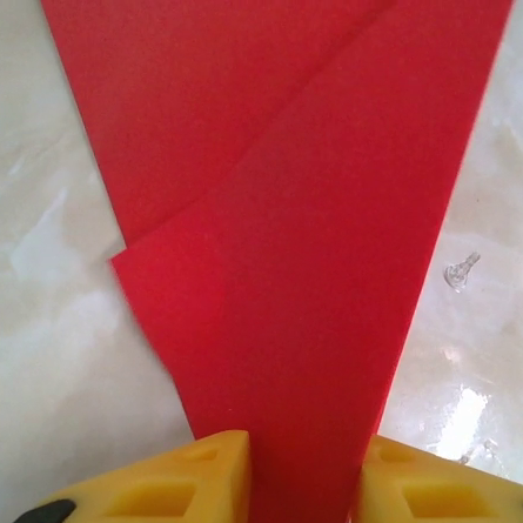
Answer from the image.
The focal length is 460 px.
* **the creased red paper wedge @ (x=304, y=234) fingertip range (centimetres):** 4.6
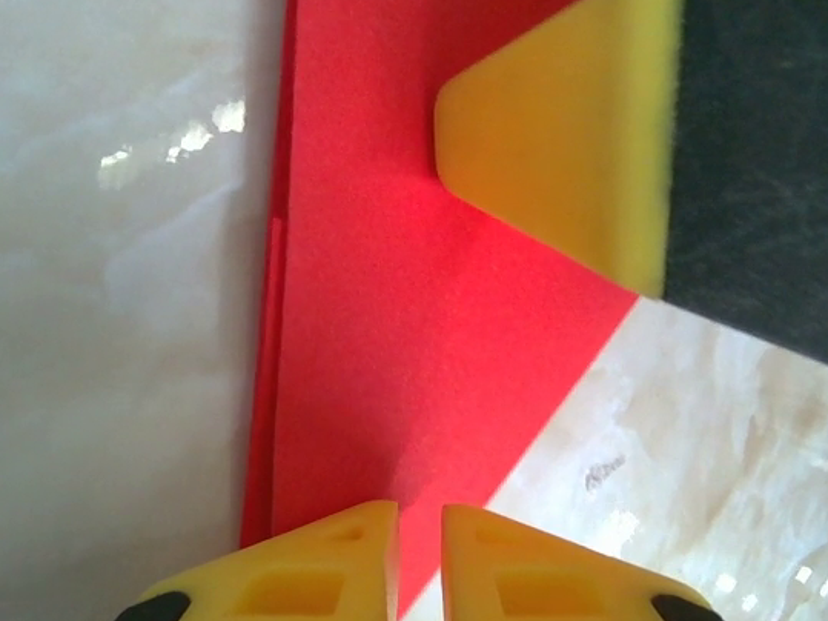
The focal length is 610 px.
* **the paper @ (x=398, y=308) fingertip range (centimetres):** 3.5
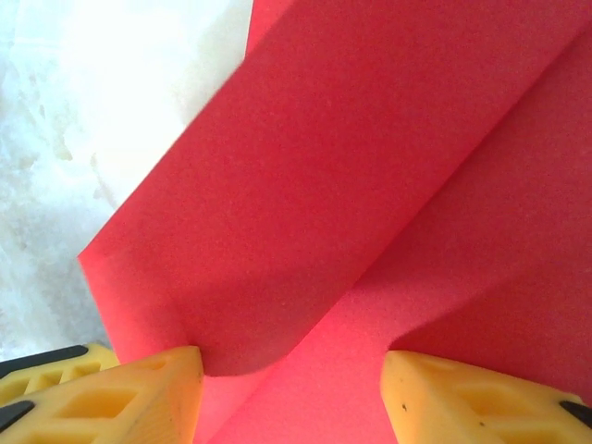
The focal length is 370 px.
* **the paper plane @ (x=370, y=166) fingertip range (centimetres):** 5.3
